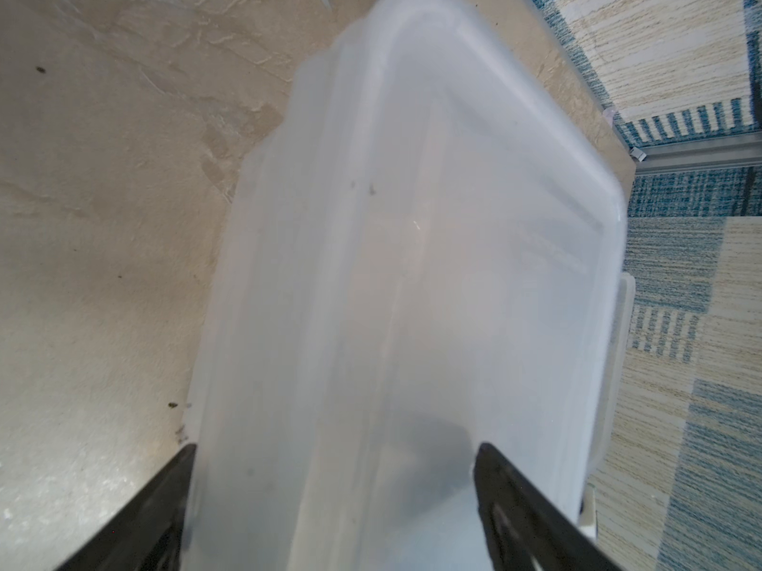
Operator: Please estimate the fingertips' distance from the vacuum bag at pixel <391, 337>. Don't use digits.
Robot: not in the image
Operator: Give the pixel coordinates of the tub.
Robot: <416, 247>
